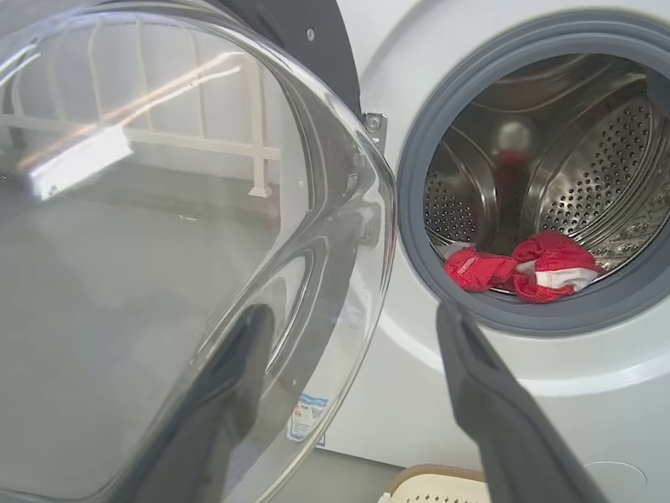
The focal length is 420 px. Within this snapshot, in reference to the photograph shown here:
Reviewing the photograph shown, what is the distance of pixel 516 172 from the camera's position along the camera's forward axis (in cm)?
75.0

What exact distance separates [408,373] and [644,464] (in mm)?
325

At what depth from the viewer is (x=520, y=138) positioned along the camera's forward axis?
0.718 m

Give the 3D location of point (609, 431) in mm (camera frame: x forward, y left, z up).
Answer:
(499, -343, -226)

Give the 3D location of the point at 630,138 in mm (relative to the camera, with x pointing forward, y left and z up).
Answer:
(666, -497, 191)

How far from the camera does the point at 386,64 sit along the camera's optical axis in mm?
398

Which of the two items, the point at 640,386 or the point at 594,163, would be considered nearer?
the point at 640,386

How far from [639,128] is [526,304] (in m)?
0.398

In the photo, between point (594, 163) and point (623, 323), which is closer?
point (623, 323)

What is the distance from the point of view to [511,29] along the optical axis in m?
0.363

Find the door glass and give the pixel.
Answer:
[64, 247]

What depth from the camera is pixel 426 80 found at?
1.308 ft

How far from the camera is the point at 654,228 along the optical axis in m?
0.466

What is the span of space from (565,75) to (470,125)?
0.165 m

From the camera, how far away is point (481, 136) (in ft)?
2.392

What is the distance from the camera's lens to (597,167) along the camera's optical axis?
70.6 centimetres

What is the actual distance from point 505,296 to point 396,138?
0.273 metres

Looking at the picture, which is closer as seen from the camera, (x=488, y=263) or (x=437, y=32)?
(x=437, y=32)
